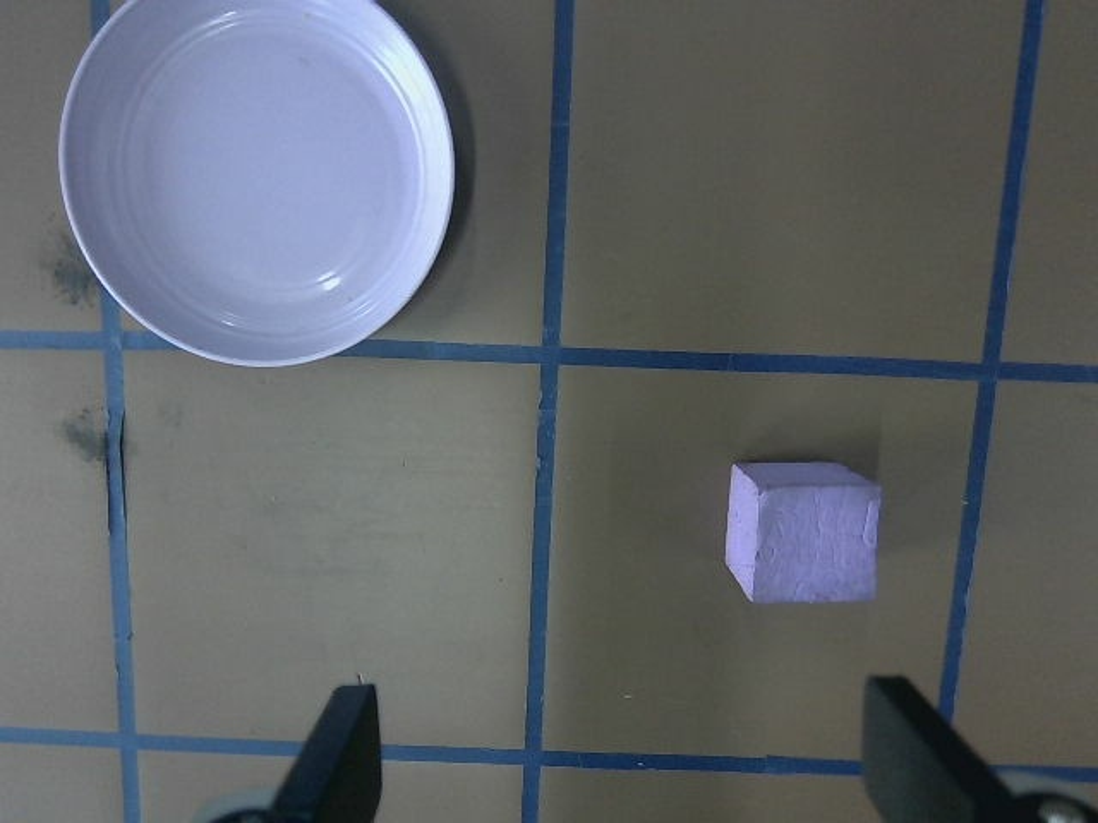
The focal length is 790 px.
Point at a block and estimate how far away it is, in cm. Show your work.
Position in the image: (802, 518)
Edges: (728, 533), (875, 533)
Apparent size = 875 - 728 = 147 px
Physical size: about 7.5 cm
Distance = focal length * physical size / apparent size = 790 * 7.5 / 147 = 40.3 cm
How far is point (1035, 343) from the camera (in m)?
0.431
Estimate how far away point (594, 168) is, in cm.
41.9
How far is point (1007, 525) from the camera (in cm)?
44.7
